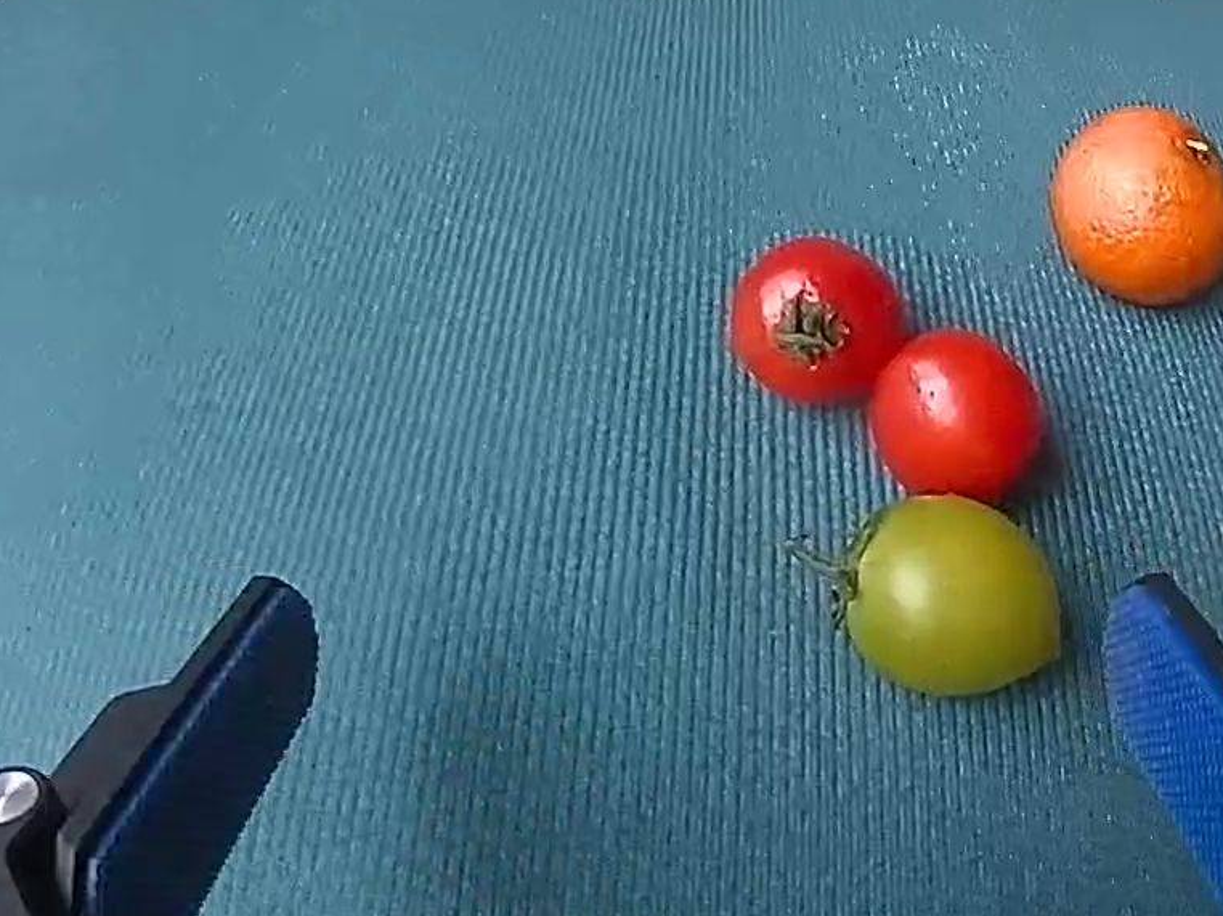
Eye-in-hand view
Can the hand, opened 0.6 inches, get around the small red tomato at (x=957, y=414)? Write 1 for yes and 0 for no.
0
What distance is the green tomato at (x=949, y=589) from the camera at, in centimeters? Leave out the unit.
12.3
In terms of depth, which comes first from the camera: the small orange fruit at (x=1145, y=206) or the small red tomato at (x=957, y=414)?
small red tomato
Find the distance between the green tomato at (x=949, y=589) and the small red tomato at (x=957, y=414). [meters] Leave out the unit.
0.031
